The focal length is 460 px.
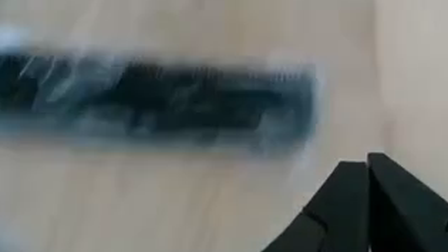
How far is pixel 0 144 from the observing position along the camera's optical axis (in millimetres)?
149

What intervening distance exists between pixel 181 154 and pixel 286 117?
3.1 cm

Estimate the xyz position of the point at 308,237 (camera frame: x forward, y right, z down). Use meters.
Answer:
(0.067, 0.012, 0.016)

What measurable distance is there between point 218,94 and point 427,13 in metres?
0.071

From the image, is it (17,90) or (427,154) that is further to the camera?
(17,90)

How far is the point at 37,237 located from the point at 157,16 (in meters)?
0.073

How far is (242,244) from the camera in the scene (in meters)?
0.124

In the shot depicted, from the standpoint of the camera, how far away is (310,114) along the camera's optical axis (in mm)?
131

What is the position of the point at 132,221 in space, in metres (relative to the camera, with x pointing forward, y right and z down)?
(0.132, -0.023, 0.025)

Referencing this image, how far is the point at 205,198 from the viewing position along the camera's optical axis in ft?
0.428

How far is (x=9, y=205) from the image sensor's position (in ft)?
0.463

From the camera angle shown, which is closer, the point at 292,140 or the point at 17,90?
the point at 292,140

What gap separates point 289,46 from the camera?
0.467 feet

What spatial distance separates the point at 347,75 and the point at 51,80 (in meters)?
0.091

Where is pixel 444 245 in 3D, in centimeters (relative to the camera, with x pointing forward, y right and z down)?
(6.1, 3.1, 1.7)

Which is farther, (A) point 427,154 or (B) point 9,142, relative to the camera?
(B) point 9,142

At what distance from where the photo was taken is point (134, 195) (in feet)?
0.443

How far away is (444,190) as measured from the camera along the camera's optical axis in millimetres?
118

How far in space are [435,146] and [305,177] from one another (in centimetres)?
3.8

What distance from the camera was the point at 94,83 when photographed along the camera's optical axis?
0.493ft
